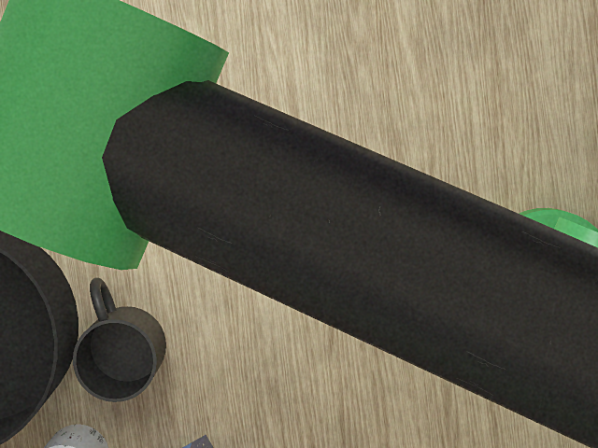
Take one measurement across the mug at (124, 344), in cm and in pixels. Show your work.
Real size ≈ 7.8 cm
Edges: (82, 334), (165, 354)
Size in pixels = sqrt((165 - 82)^2 + (354 - 334)^2) = 85 px
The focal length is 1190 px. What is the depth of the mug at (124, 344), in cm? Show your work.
Distance from the camera = focal length * real size / size in pixels = 1190 * 7.8 / 85 = 109.2 cm
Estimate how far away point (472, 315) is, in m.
0.444
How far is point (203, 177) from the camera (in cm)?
46.8
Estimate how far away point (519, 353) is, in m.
0.441
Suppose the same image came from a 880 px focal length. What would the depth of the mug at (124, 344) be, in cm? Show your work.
Distance from the camera = focal length * real size / size in pixels = 880 * 7.8 / 85 = 80.8 cm
